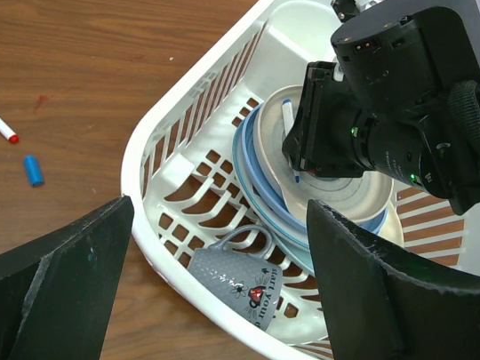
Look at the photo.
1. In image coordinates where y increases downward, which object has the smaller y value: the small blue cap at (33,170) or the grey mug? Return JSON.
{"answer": "the small blue cap"}
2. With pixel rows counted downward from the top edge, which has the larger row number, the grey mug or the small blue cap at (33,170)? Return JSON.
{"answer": "the grey mug"}
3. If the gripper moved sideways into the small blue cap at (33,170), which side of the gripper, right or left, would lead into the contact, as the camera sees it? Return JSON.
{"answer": "left"}
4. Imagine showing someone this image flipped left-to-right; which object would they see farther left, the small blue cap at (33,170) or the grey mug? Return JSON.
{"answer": "the grey mug"}
